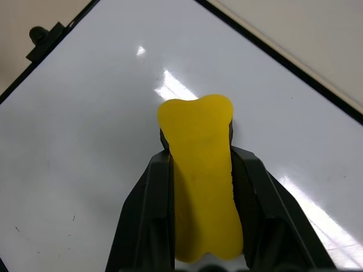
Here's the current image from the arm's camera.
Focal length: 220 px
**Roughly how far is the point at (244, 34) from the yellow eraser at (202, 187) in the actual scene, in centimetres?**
Approx. 8.7 cm.

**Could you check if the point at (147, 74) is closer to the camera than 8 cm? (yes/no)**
No.

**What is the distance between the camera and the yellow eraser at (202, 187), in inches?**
Approx. 3.2 in.

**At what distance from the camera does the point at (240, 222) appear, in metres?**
Approx. 0.080 m.

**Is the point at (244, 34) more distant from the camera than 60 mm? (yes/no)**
Yes.

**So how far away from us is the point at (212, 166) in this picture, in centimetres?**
Approx. 8.4 cm.

